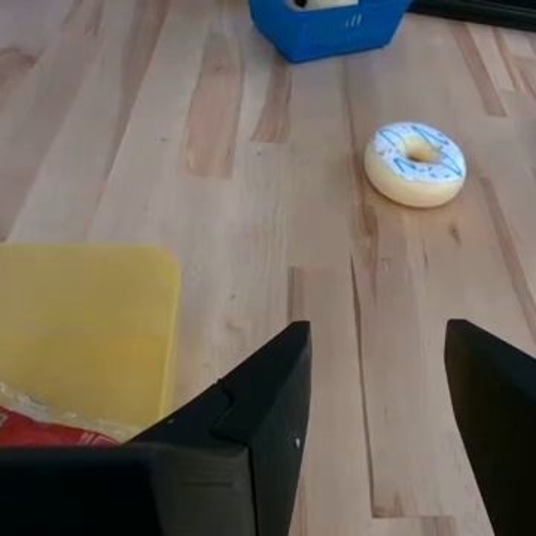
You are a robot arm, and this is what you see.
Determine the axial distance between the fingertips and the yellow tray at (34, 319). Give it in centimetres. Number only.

14.0

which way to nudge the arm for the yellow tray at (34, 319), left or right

left

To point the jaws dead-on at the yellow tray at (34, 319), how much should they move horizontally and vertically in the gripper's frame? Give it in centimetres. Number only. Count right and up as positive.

[-17.9, -6.5]

